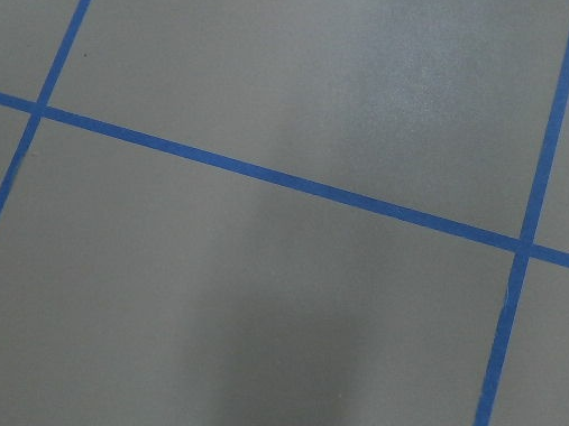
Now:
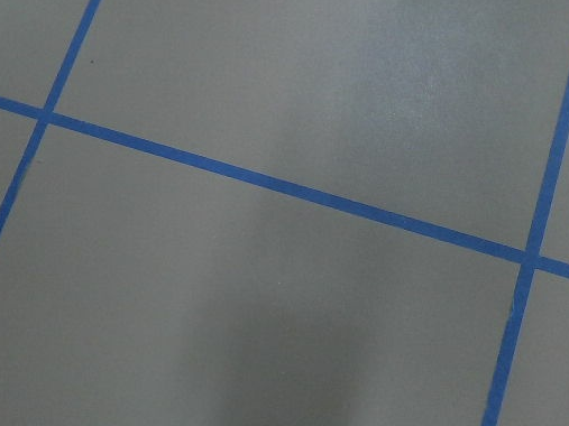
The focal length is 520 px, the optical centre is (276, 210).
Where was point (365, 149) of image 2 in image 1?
[359, 140]
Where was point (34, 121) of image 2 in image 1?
[27, 115]
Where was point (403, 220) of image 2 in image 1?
[397, 210]
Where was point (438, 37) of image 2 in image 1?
[431, 27]
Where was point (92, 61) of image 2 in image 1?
[85, 54]
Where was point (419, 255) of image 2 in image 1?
[413, 244]
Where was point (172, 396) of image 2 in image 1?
[168, 387]
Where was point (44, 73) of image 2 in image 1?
[37, 66]
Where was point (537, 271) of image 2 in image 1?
[531, 260]
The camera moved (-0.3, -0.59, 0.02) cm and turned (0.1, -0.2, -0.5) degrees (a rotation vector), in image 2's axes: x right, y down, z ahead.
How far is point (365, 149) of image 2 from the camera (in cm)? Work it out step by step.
Match in image 1: (359, 140)
Lens distortion: small
Without the rotation = (359, 140) rotated by (-0.1, 0.2, 0.5) degrees = (361, 142)
Disparity in y = 142 - 149 = -7 px, too small to triangulate
Depth by eye ~ 41.2 cm
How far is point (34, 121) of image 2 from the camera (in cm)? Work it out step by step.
Match in image 1: (27, 115)
Lens distortion: small
Without the rotation = (27, 115) rotated by (-0.1, 0.2, 0.5) degrees = (30, 114)
Disparity in y = 114 - 121 = -7 px, too small to triangulate
Depth by eye ~ 44.0 cm
